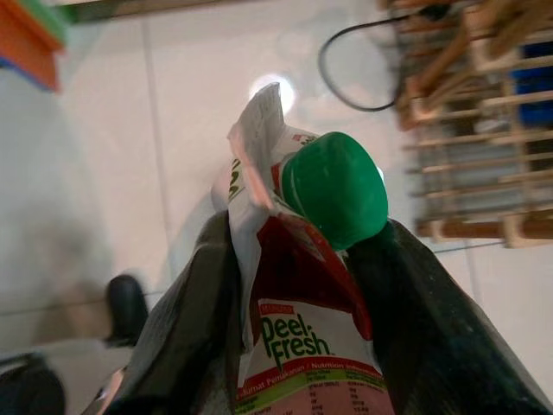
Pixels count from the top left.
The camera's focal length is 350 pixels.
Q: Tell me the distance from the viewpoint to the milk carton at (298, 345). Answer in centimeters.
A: About 8.6cm
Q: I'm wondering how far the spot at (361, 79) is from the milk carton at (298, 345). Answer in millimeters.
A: About 705mm
